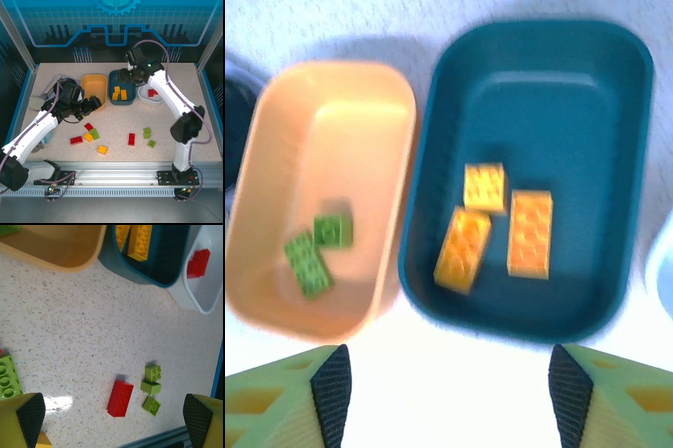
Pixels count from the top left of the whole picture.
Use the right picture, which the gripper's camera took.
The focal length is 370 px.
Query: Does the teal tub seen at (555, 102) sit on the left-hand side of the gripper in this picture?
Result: Nope
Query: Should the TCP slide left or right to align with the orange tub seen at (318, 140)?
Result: Left
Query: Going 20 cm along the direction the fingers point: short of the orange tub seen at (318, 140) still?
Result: Yep
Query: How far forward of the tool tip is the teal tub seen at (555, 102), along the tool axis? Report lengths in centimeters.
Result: Roughly 27.6 cm
